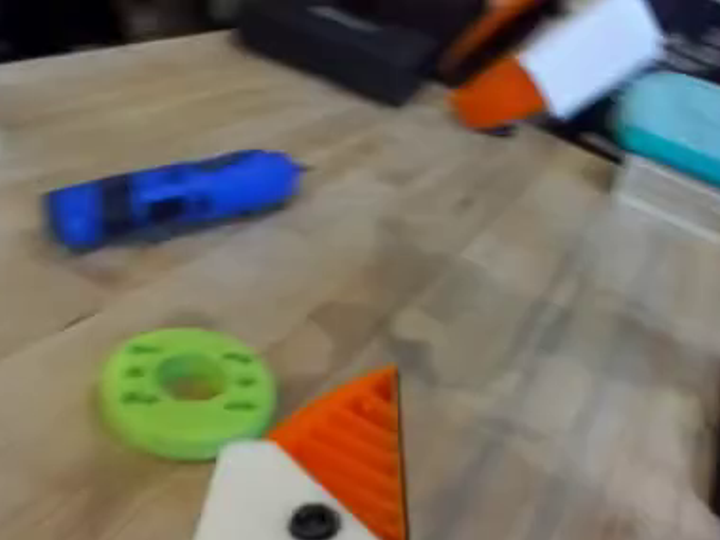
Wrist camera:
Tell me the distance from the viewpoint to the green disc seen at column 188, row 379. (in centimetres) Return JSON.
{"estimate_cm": 38.7}
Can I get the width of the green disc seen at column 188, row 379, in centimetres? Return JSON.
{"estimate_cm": 8.7}
